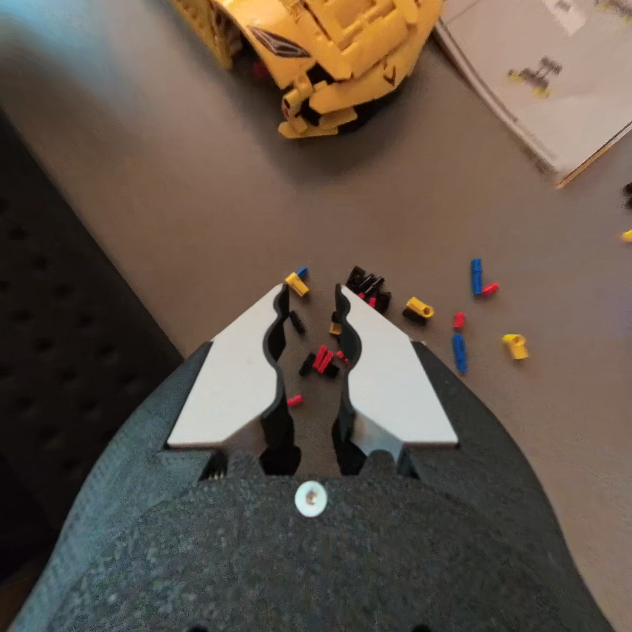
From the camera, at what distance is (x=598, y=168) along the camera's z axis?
184mm

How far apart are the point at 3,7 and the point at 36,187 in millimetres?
135

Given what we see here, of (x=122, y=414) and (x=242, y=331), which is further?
(x=122, y=414)

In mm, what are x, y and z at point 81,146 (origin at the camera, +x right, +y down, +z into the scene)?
(-158, -114, 178)

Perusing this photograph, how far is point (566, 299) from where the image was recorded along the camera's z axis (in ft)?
0.59

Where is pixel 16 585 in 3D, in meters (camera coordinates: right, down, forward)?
(-0.172, 0.155, 0.152)

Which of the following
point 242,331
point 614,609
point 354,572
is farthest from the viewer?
point 614,609

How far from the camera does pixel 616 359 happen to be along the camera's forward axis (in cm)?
17.8

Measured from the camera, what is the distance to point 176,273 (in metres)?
0.18

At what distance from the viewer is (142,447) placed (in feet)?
0.20

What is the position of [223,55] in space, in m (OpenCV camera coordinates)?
(-0.060, -0.170, 0.173)

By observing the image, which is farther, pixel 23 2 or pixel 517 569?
pixel 23 2

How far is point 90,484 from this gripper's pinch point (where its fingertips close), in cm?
11.9

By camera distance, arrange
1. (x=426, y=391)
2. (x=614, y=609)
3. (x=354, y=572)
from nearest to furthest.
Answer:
(x=354, y=572) < (x=426, y=391) < (x=614, y=609)

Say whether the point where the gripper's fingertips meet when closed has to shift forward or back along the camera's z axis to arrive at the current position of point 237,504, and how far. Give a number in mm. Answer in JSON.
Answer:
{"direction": "back", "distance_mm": 103}

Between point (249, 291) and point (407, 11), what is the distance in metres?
0.18

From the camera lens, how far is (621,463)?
174 millimetres

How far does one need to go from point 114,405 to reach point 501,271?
0.26 m

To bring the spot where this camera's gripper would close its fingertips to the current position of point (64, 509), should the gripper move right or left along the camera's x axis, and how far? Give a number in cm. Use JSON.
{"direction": "left", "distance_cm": 13.6}

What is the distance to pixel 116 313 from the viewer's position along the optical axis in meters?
0.16

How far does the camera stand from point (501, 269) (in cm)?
18.0

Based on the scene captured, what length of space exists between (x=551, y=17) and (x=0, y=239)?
1.265ft

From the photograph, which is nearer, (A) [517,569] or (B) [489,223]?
(A) [517,569]

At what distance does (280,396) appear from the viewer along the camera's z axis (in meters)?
0.07

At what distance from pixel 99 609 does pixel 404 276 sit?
0.595 feet

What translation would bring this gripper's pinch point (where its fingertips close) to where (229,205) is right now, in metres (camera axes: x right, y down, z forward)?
(-0.057, -0.059, 0.027)

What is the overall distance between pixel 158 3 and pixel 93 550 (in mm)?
299
